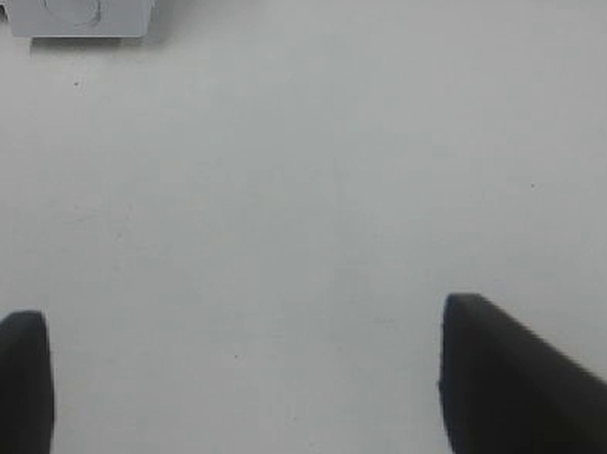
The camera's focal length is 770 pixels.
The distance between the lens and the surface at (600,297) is 42.1 cm.
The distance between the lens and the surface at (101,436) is 36.6 cm.
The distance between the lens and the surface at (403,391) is 38.6 cm.
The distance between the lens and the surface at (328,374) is 38.8 cm.
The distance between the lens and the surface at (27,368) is 10.6 cm.
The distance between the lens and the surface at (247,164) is 46.2 cm.
